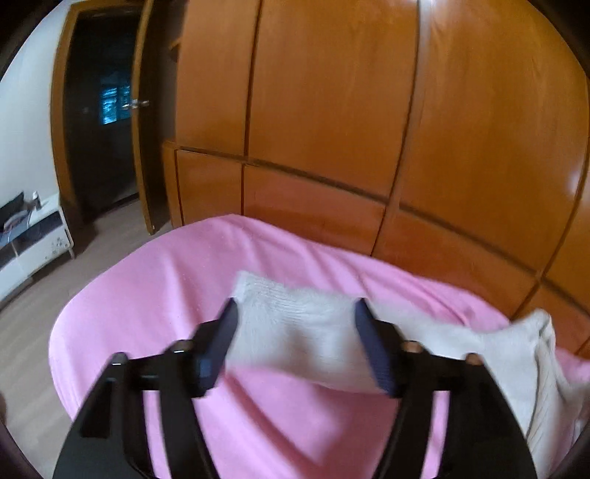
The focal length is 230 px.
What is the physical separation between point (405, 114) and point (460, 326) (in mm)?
389

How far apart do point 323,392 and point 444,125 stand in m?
0.445

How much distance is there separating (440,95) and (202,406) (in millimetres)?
565

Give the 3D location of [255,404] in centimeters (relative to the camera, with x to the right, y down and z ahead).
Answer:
(-4.4, 18.4, 21.8)

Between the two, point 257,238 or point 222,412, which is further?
point 257,238

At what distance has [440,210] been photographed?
356 millimetres

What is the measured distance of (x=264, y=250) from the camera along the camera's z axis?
1.448 feet

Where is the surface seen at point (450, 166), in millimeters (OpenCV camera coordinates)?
(274, -142, 309)

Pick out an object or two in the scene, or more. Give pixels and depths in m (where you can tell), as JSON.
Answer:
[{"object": "open dark doorway", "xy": [103, 122]}, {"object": "pink sheet", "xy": [154, 295], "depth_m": 0.307}, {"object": "low white cabinet", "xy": [29, 240]}, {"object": "cream knitted garment", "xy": [295, 328], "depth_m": 0.312}]

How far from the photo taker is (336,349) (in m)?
0.287

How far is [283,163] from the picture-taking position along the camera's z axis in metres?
0.502

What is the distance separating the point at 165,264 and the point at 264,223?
24.4 centimetres

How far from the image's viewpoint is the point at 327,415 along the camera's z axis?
0.215 metres

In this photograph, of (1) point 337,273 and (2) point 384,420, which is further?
(1) point 337,273

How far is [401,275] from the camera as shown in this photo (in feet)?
1.370

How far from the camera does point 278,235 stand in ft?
1.598

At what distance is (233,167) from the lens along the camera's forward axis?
0.589 meters
